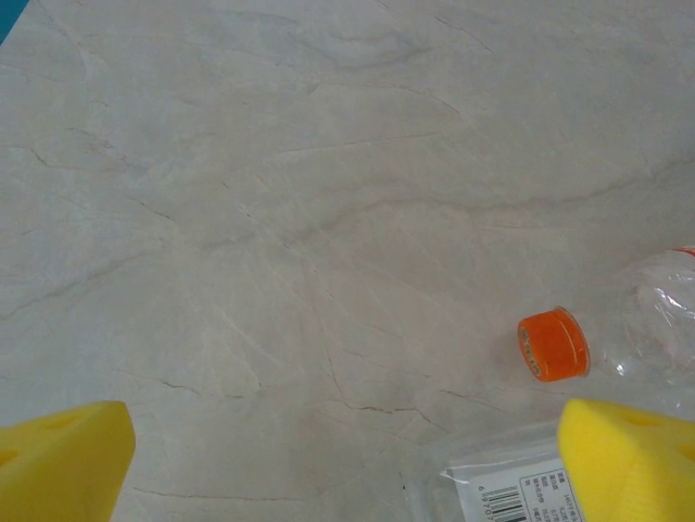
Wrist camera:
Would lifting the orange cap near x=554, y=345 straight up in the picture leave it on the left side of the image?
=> No
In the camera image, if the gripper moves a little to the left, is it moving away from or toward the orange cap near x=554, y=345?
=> Away from
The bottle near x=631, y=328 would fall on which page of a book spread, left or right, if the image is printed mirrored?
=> Left
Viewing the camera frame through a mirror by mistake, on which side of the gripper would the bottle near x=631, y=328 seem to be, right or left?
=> Left
